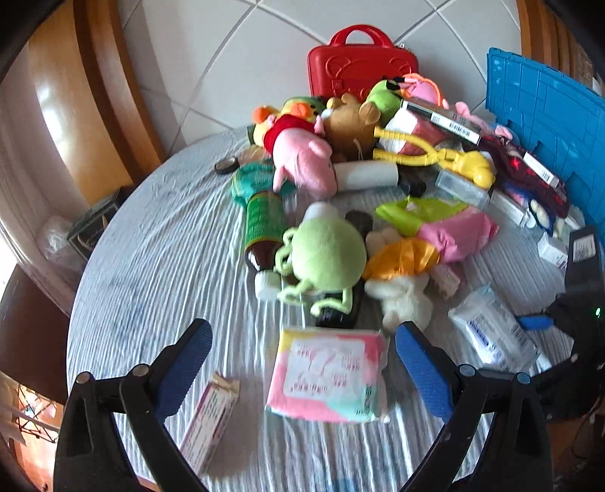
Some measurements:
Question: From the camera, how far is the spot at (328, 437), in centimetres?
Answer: 14.4 centimetres

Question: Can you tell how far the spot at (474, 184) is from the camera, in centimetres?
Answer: 25.8 centimetres

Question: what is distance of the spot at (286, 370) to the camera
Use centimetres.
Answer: 15.2 centimetres

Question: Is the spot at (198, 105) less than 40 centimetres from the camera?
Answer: no

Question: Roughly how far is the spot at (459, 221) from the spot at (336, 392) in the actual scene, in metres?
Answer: 0.215 metres

